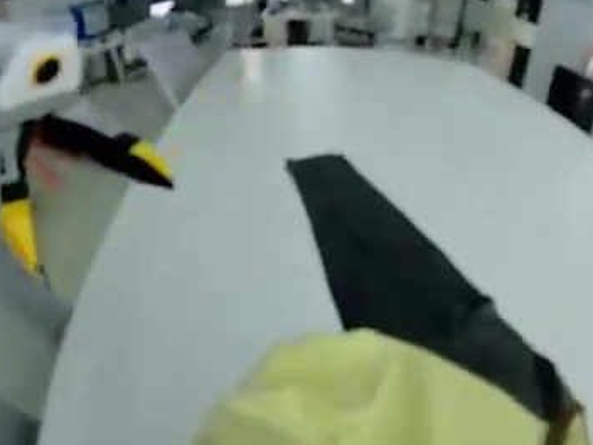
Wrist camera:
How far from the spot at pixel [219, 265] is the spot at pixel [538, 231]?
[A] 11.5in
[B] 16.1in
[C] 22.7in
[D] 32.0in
B
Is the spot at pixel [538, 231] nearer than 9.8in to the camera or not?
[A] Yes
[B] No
B
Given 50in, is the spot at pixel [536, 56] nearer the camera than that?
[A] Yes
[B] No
B
